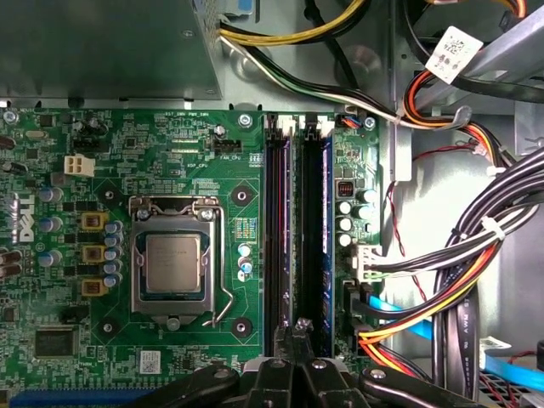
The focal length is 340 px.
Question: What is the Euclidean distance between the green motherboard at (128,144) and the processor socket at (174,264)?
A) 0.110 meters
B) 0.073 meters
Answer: B

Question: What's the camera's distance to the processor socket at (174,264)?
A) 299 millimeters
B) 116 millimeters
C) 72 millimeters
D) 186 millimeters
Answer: D

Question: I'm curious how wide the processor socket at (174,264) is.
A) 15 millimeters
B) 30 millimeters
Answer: B

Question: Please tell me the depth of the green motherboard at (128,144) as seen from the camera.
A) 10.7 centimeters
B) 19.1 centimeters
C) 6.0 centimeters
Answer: B

